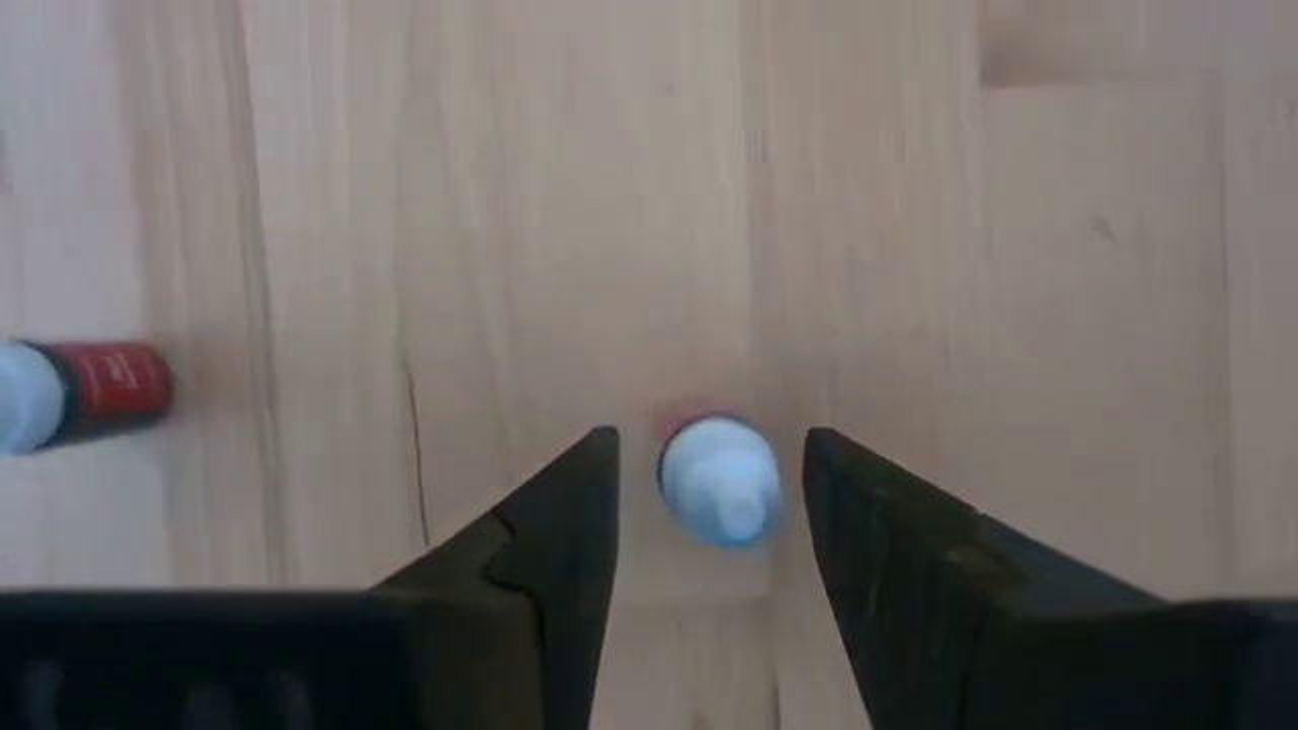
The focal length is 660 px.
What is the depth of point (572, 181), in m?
0.12
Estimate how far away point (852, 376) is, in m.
0.12
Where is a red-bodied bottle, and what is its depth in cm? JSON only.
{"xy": [82, 392], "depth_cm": 10.3}
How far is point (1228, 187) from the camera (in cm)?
12.3
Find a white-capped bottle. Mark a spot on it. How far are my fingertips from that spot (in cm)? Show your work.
Where the fingertips would meet: pixel (711, 478), depth ~ 10.9 cm
White-capped bottle: pixel (714, 481), depth ~ 10.2 cm
Forward = object depth - fingertip depth = 10.2 - 10.9 = -0.7 cm
Right of the fingertips ~ 0.0 cm
Down from the fingertips ~ -0.1 cm
Total distance = sqrt(forward**2 + right**2 + down**2) = sqrt((-0.7)**2 + 0.0**2 + (-0.1)**2) = 0.7 cm
